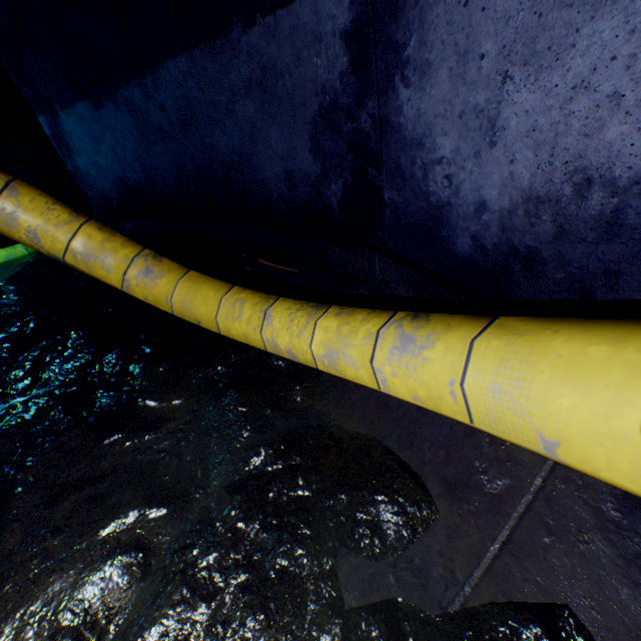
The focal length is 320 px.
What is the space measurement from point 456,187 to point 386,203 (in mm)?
658

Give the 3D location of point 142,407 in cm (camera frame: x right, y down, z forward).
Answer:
(-116, 57, 210)

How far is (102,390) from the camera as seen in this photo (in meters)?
2.19

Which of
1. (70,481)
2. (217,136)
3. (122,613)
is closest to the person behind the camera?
(122,613)

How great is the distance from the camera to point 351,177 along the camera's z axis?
2.36 m

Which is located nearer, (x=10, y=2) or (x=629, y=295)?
(x=629, y=295)

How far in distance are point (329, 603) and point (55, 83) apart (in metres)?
6.50

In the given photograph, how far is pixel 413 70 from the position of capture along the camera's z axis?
1.60 m

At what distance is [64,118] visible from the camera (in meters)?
4.72

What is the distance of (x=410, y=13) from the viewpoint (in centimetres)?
150

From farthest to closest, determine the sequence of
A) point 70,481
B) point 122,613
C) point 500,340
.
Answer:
point 70,481
point 122,613
point 500,340

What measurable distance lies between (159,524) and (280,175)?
280cm

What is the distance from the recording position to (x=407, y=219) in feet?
6.79

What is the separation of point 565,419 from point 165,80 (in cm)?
453

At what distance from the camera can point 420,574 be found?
1188mm

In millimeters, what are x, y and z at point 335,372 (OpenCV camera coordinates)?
(78, 278, 1727)

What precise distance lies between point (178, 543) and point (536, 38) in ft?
7.62

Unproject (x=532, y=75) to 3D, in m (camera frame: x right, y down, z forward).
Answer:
(0.75, -0.87, 1.13)

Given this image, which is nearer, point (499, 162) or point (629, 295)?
point (629, 295)

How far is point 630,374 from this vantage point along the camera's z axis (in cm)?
66

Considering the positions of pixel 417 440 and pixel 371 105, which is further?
pixel 371 105

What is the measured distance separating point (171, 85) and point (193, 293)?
264 cm

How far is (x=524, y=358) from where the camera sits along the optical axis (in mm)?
877
